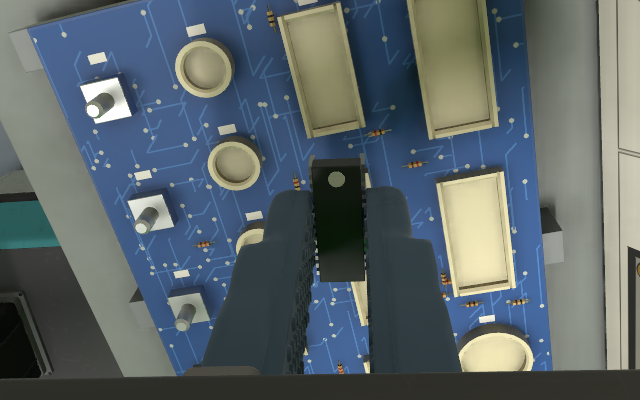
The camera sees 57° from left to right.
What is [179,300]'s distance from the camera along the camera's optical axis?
0.23 m

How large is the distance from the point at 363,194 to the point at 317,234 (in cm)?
1.7

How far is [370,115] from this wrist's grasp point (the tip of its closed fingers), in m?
0.05

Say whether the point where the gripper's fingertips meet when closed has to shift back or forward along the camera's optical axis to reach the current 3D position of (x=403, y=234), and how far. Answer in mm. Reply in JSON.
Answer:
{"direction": "back", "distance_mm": 30}

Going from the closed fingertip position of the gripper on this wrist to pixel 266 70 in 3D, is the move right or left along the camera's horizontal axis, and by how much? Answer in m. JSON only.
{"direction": "left", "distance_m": 0.024}

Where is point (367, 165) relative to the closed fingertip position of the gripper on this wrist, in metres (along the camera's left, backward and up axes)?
(-0.012, -0.046, 0.018)

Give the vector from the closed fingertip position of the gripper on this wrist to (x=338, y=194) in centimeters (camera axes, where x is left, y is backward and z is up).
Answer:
(0.1, 0.8, 0.7)

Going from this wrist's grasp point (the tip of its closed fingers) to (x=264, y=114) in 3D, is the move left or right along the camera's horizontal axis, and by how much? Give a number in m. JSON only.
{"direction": "left", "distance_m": 0.025}

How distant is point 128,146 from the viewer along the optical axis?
21.1 cm

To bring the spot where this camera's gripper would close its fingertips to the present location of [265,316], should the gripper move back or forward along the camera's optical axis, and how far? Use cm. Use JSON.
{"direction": "back", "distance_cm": 5.6}

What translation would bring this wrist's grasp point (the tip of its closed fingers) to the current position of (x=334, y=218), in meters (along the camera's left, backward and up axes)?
(0.002, 0.005, 0.001)

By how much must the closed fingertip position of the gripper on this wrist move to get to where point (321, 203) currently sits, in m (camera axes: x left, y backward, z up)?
(0.005, 0.006, 0.005)

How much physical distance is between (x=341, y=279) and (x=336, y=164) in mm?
35

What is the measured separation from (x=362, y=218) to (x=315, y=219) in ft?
0.04

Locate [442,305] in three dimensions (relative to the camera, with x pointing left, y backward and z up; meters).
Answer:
(-0.023, -0.109, -0.020)

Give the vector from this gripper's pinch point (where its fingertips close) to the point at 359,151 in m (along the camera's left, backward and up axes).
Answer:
(-0.009, -0.044, 0.023)

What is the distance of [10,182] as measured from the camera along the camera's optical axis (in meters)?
1.07

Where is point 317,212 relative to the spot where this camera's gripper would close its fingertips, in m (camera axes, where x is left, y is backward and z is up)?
(0.006, 0.005, 0.002)

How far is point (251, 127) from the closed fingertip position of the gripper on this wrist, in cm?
6.0

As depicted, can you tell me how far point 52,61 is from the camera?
0.20m
